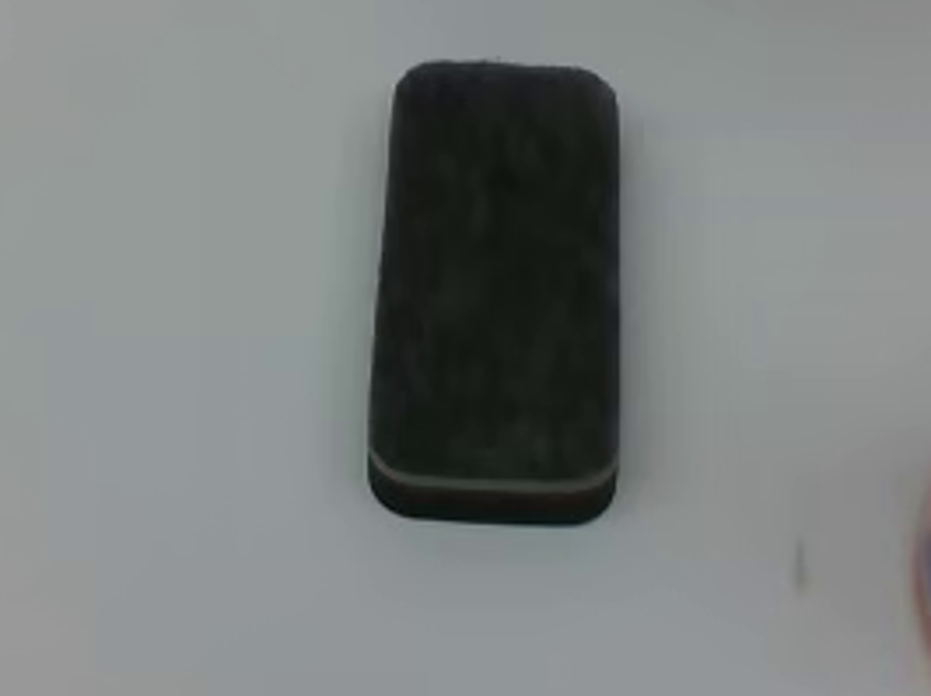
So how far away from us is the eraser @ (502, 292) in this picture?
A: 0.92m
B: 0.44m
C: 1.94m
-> B
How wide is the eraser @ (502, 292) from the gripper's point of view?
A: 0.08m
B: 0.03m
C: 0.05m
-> C
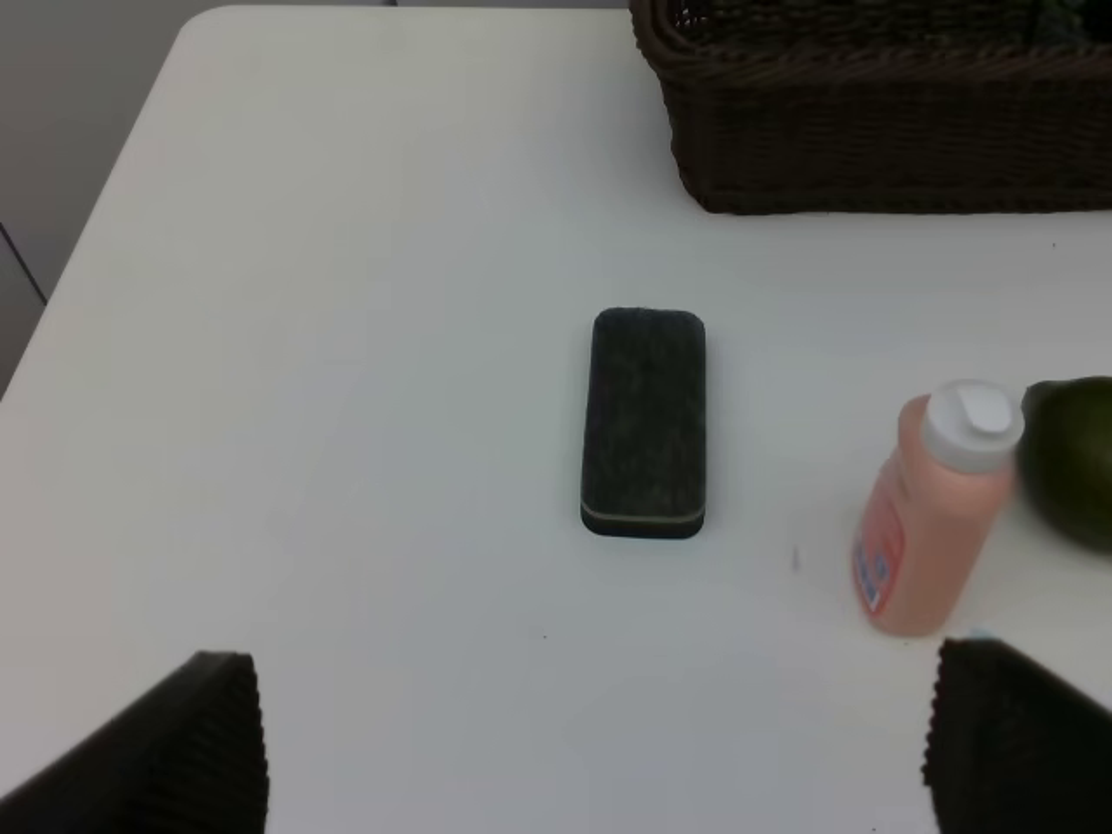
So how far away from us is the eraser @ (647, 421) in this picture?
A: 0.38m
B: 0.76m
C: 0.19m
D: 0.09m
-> A
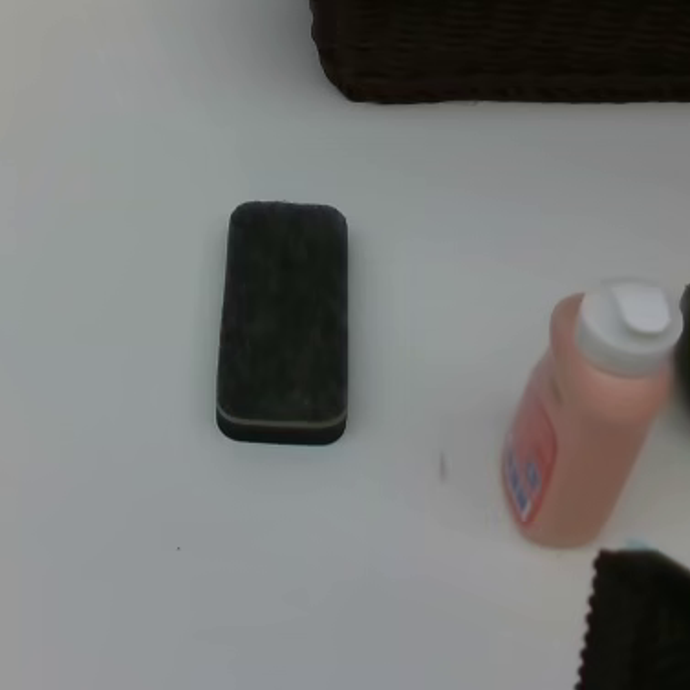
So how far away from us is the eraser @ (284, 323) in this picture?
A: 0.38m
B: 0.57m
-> A
